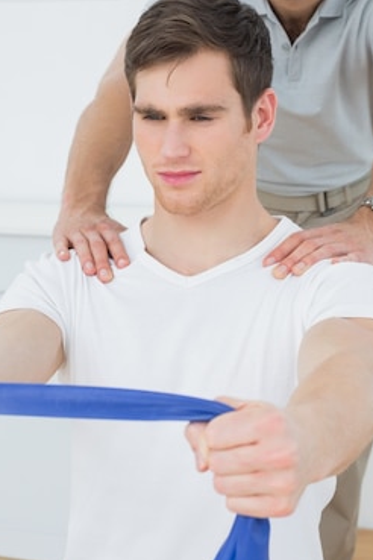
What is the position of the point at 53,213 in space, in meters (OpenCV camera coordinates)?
(-0.35, -0.17, 3.62)

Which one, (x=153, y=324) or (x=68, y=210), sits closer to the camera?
(x=153, y=324)

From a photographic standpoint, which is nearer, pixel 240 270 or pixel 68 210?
pixel 240 270

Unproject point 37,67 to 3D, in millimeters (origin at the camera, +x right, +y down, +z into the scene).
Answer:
(-414, -589, 3821)

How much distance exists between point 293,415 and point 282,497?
119mm

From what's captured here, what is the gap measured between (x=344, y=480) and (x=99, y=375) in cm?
103

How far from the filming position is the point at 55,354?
1.77 m

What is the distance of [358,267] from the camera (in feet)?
5.76

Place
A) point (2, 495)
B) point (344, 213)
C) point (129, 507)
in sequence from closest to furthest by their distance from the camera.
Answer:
point (129, 507) → point (344, 213) → point (2, 495)

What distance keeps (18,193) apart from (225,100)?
7.26ft

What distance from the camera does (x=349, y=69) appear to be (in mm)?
2440

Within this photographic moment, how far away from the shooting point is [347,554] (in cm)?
275

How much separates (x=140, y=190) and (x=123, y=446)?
2.11 metres

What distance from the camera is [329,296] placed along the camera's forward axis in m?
1.68

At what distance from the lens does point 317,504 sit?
173 centimetres

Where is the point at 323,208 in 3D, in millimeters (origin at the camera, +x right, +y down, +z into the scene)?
(257, -133, 2576)

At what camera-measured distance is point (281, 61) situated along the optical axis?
2423 mm

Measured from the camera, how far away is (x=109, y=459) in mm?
1701

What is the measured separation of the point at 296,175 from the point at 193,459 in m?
1.02

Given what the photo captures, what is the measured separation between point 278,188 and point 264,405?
1.42 metres

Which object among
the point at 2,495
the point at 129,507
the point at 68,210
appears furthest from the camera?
the point at 2,495

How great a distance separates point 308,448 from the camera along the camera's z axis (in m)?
1.24

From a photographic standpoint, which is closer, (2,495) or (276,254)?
(276,254)
